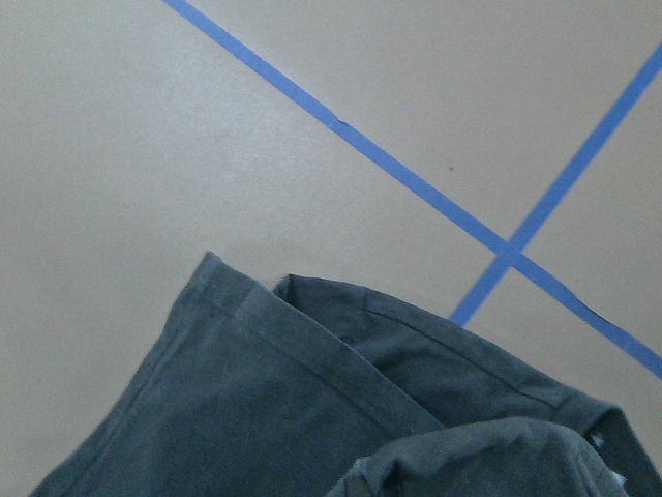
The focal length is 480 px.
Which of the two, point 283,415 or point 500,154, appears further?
point 500,154

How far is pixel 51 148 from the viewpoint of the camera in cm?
31.7

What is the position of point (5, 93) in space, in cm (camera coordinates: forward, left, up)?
(33.0, 22.7, 10.6)

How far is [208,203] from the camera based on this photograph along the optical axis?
29.9 centimetres

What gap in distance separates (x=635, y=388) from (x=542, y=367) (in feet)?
0.162

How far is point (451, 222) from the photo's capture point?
0.285 metres

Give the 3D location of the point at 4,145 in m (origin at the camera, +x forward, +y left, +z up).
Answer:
(0.321, 0.221, 0.068)

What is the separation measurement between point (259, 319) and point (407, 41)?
200 mm

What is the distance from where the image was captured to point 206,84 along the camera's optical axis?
31.7 cm

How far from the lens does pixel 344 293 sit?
0.899 feet

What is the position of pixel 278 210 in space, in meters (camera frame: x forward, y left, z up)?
(0.295, 0.033, 0.022)

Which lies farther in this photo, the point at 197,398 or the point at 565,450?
the point at 197,398

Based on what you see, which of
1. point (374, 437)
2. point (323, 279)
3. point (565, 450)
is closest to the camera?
point (565, 450)

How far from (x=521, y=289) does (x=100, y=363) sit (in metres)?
0.249

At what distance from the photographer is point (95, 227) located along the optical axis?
302mm

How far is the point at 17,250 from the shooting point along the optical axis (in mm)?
304

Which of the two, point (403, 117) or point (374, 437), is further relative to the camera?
point (403, 117)

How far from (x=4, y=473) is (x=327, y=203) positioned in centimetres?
24.1

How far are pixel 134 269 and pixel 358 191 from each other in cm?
14.5

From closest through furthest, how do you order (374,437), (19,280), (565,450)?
(565,450), (374,437), (19,280)

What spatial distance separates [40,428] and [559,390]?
290 millimetres

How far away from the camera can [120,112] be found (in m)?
0.319

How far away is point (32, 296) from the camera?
295mm
